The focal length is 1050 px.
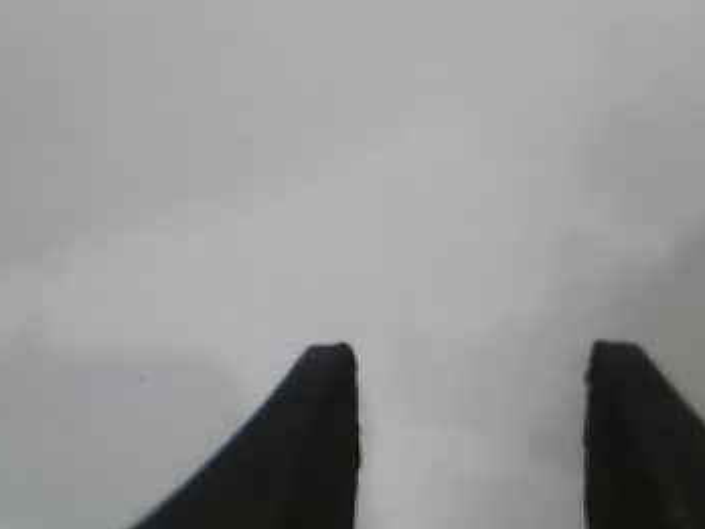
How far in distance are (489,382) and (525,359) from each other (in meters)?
0.013

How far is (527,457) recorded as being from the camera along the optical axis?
29.9 cm

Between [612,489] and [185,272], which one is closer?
[612,489]

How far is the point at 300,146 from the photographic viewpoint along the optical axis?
0.316 m

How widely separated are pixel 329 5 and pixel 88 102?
0.255 ft

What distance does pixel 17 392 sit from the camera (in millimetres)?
295

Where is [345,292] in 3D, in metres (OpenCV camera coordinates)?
(-0.002, 0.008, 0.306)

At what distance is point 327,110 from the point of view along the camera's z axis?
31.9 centimetres

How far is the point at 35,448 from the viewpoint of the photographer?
0.292 metres

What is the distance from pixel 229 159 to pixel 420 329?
0.075 meters

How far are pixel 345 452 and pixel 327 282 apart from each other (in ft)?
0.651

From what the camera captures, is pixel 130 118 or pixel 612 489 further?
pixel 130 118

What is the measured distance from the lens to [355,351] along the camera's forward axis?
30.3 cm

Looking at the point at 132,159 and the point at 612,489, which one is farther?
the point at 132,159

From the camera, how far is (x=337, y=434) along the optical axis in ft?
0.342

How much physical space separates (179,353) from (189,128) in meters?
0.066

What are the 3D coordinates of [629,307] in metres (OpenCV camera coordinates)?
(0.083, 0.013, 0.311)

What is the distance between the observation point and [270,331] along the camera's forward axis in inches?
11.92

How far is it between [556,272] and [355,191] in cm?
6.5

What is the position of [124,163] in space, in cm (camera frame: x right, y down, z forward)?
(-6.5, -3.0, 31.1)

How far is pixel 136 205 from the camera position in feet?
1.012
